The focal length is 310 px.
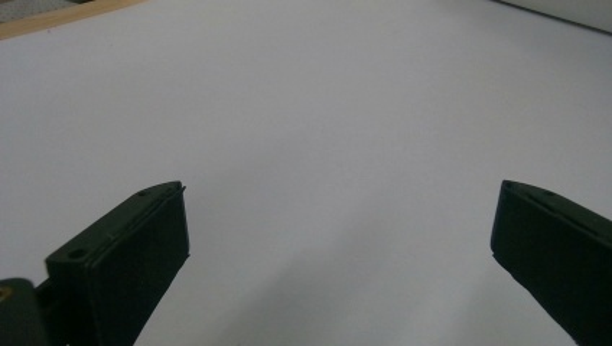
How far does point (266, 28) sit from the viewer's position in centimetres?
30.1

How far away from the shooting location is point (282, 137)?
20.4 centimetres

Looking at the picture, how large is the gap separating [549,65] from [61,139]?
382 millimetres

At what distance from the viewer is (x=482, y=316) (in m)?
0.135

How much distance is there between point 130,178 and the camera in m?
0.180

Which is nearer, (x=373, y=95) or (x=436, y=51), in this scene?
(x=373, y=95)

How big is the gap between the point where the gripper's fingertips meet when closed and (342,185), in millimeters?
68

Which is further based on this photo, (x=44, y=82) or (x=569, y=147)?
(x=44, y=82)

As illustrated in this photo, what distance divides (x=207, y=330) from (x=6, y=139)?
0.186m

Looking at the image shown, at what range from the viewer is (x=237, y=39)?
0.939 ft

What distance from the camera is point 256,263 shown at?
148 mm

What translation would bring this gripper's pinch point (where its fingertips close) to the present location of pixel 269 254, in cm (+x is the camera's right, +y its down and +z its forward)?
(-2.7, 3.2, 3.8)

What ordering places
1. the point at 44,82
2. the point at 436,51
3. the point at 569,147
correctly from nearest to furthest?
1. the point at 569,147
2. the point at 44,82
3. the point at 436,51

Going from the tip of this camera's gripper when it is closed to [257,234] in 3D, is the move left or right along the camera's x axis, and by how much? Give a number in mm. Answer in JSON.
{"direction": "left", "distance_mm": 34}

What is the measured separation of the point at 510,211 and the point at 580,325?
2.7cm

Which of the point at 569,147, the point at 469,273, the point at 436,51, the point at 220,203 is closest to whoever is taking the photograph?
the point at 469,273

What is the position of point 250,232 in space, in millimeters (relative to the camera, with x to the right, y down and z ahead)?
(-28, 30, 159)

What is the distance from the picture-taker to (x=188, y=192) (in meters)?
0.174

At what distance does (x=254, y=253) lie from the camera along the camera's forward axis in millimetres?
152

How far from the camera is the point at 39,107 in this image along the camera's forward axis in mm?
218

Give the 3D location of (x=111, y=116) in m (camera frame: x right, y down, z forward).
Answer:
(-0.134, -0.039, 0.214)

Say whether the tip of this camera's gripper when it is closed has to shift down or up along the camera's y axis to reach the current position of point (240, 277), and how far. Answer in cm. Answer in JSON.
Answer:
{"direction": "down", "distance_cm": 4.0}

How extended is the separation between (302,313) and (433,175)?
111 mm

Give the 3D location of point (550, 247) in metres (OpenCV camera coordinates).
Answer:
(0.055, 0.017, 0.070)

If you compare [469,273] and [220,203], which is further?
[220,203]

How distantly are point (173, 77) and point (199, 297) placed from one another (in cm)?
18.0

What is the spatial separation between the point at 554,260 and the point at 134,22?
0.363 metres
